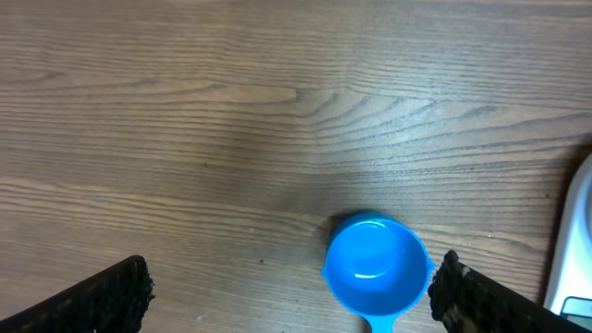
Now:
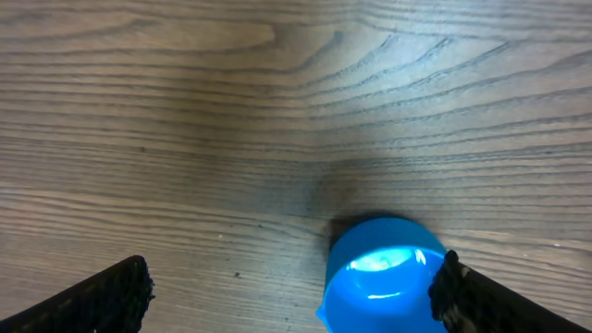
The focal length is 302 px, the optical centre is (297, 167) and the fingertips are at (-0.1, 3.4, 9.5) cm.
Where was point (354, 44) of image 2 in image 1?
[344, 101]
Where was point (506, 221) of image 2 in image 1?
[452, 217]
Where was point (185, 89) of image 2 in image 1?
[239, 125]
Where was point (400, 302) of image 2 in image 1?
[382, 280]
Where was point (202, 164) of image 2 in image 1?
[244, 175]
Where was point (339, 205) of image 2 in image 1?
[336, 205]
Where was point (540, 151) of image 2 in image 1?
[466, 167]
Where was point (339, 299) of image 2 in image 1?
[336, 273]
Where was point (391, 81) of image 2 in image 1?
[368, 123]
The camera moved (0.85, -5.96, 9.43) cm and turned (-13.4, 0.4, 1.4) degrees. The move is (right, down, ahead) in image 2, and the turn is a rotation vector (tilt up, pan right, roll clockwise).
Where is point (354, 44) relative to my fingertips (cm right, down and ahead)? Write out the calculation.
Same point in image 1: (344, 101)
Lens distortion: small
With the camera's turn undone = (344, 101) rotated by (13.4, -0.4, -1.4) degrees = (343, 20)
Parallax in y = 20 - 44 = -24 px
Pixels from centre = 20 - 167 = -147 px
Depth = (focal length * move down - pixels from centre * move ahead) / parallax = (302 * (-5.96) - (-147) * 9.43) / (-24) = (-1799.92 - (-1386.21)) / (-24) = -413.71 / (-24) = 17.2 cm
Right of the camera = (x - centre x) * depth / focal length = (354 - 297) * 17.2 / 302 = 3.2 cm
Down from the camera = (y - centre y) * depth / focal length = (44 - 167) * 17.2 / 302 = -7.0 cm
From the fingertips = (right, down, depth) - fingertips = (3.2, -7.0, 17.2) - (-0.1, 3.4, 9.5) = (3.3, -10.4, 7.7) cm
If I closed now, would that point be between the fingertips? no
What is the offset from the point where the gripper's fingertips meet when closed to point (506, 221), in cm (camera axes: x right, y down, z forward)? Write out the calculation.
Same point in image 1: (452, 217)
Lens distortion: small
With the camera's turn undone = (452, 217) rotated by (13.4, -0.4, -1.4) degrees = (448, 142)
Parallax in y = 142 - 221 = -79 px
Pixels from centre = 142 - 167 = -25 px
Depth = (focal length * move down - pixels from centre * move ahead) / parallax = (302 * (-5.96) - (-25) * 9.43) / (-79) = (-1799.92 - (-235.75)) / (-79) = -1564.17 / (-79) = 19.8 cm
Right of the camera ≈ 14.0 cm
Down from the camera ≈ 3.6 cm
From the fingertips = (right, down, depth) - fingertips = (14.0, 3.6, 19.8) - (-0.1, 3.4, 9.5) = (14.1, 0.2, 10.3) cm
If I closed now, would that point be between the fingertips? no
